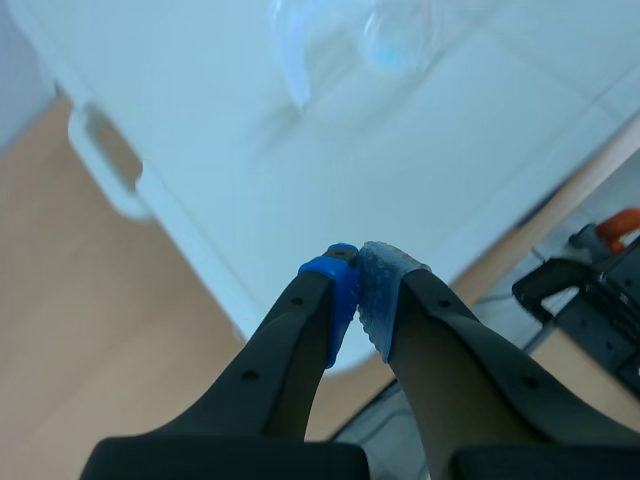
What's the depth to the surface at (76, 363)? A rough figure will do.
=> 55 cm
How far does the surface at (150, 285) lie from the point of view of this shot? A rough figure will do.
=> 55 cm
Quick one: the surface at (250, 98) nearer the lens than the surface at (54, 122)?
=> yes
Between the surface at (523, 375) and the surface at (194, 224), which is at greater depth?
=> the surface at (194, 224)
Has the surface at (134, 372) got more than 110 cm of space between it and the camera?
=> no
